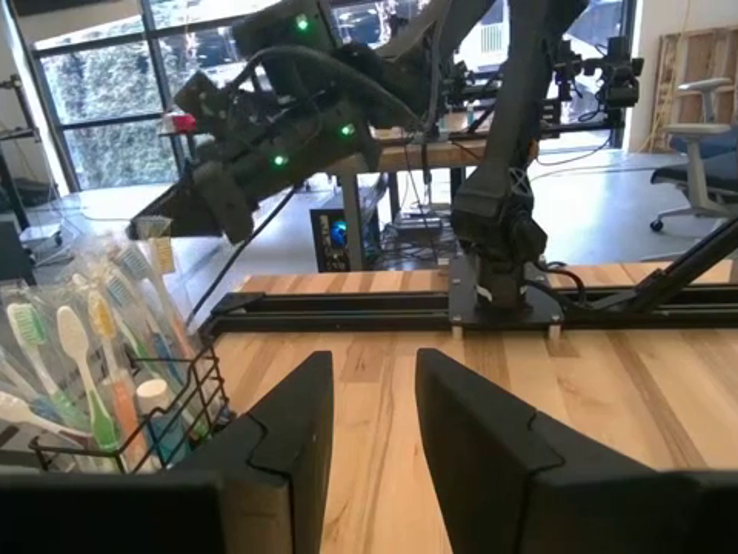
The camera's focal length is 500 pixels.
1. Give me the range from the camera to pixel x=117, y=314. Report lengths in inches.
14.1 inches
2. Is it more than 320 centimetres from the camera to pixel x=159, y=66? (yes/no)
yes
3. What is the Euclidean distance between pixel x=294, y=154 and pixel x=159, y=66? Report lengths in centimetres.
481.4 centimetres
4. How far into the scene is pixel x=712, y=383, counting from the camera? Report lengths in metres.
0.475 metres
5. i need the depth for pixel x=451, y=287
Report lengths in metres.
0.659 metres
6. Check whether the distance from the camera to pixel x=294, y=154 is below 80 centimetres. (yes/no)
yes
